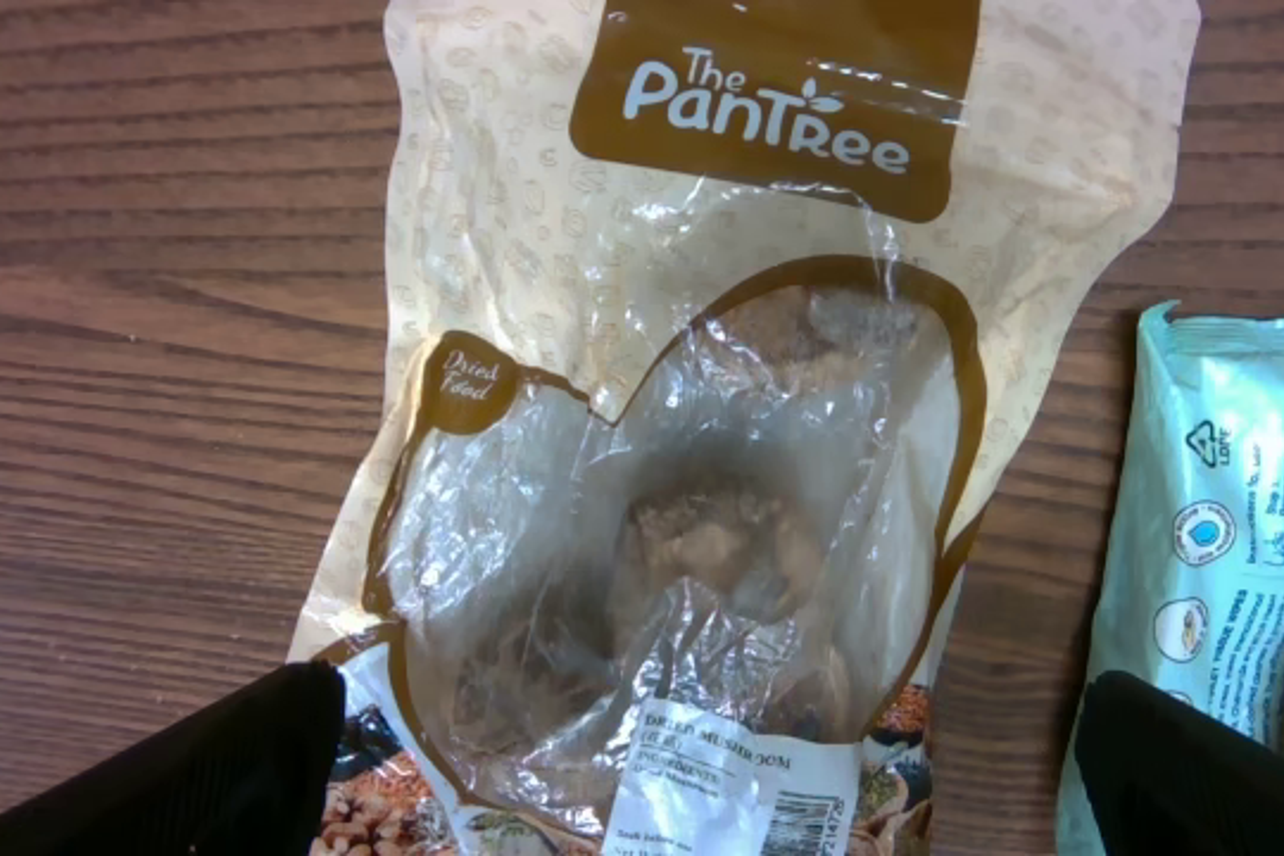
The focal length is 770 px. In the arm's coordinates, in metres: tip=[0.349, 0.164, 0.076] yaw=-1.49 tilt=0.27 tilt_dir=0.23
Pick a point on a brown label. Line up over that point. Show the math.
Brown label: pixel (776, 93)
Spot straight below the gripper: (728, 540)
Gap right in the image ≈ 0.009 m
Gap up in the image ≈ 0.089 m
Image right, in the arm's axes = (cos(yaw), sin(yaw)) = (cos(-1.49), sin(-1.49)) = (0.081, -0.997)
Image up, in the arm's axes = (-sin(yaw), cos(yaw)) = (0.997, 0.081)
Move = gap right × image right + gap up × image up = 0.009 × (0.081, -0.997) + 0.089 × (0.997, 0.081) = (0.089, -0.002) m
Goal = tip + move = (0.349, 0.164) + (0.089, -0.002) = (0.438, 0.162) m
Distance to move = √(0.089² + (-0.002)²) = 0.089 m
Lined up before the move (within 0.02 m)? 0.089 ≥ 0.02, so no
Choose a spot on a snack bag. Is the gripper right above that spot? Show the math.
Snack bag: pixel (764, 215)
Spot straight below the gripper: (728, 540)
Gap right in the image ≈ 0.007 m
Gap up in the image ≈ 0.066 m
Image right, in the arm's axes = (cos(yaw), sin(yaw)) = (cos(-1.49), sin(-1.49)) = (0.081, -0.997)
Image up, in the arm's axes = (-sin(yaw), cos(yaw)) = (0.997, 0.081)
Move = gap right × image right + gap up × image up = 0.007 × (0.081, -0.997) + 0.066 × (0.997, 0.081) = (0.066, -0.002) m
Goal = tip + move = (0.349, 0.164) + (0.066, -0.002) = (0.415, 0.162) m
Distance to move = √(0.066² + (-0.002)²) = 0.066 m
Lined up (within 0.02 m)? 0.066 ≥ 0.02, so no
